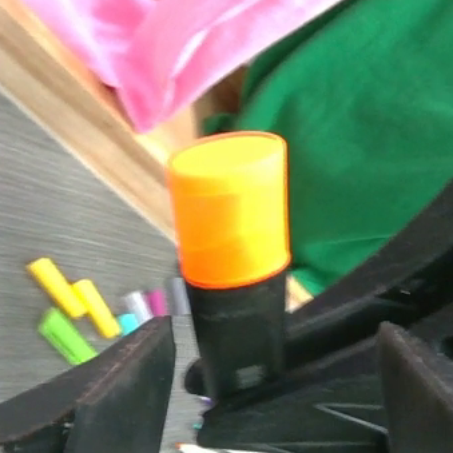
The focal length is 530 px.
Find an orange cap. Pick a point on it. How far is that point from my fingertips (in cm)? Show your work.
Where the fingertips would meet: pixel (274, 333), depth ≈ 14.9 cm
Orange cap: pixel (226, 178), depth ≈ 10.8 cm
Forward = object depth - fingertip depth = 10.8 - 14.9 = -4.1 cm
Right of the fingertips ≈ -0.9 cm
Down from the fingertips ≈ -3.6 cm
Straight-line distance = sqrt(forward^2 + right^2 + down^2) = sqrt((-4.1)^2 + (-0.9)^2 + (-3.6)^2) = 5.5 cm
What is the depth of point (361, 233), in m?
0.46
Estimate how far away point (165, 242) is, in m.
0.43
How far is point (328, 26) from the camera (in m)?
0.45
